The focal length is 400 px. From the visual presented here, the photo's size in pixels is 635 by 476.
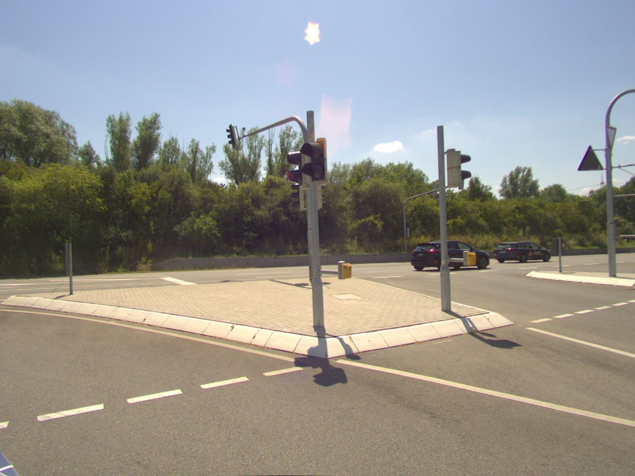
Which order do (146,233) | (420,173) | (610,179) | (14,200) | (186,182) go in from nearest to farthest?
(610,179) → (14,200) → (146,233) → (186,182) → (420,173)

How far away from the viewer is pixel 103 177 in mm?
27665

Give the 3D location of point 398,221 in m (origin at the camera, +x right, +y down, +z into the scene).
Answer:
(8.49, -1.64, 42.86)

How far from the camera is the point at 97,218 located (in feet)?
99.0

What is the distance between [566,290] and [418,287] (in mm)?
3666

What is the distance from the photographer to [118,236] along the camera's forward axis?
2771cm

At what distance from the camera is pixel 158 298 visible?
8786 mm

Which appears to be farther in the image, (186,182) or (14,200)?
(186,182)

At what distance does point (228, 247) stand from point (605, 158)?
25510mm

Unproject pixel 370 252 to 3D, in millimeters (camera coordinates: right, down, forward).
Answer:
(4963, 1289, 37696)

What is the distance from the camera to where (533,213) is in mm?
53914

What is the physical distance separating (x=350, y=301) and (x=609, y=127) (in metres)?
10.0

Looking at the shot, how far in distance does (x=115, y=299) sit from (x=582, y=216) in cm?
6646

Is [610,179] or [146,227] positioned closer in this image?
[610,179]

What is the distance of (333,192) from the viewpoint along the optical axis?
37.5 m

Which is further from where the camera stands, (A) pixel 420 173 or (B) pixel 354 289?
(A) pixel 420 173

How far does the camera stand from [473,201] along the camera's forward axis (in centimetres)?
5512

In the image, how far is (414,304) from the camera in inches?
314

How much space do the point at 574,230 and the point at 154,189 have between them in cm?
5761

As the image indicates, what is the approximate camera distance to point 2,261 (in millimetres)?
24037

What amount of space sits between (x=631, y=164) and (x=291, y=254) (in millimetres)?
24105

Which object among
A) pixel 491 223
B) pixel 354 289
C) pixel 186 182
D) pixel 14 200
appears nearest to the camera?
pixel 354 289

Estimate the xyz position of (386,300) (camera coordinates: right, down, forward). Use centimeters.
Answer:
(145, 129, 858)
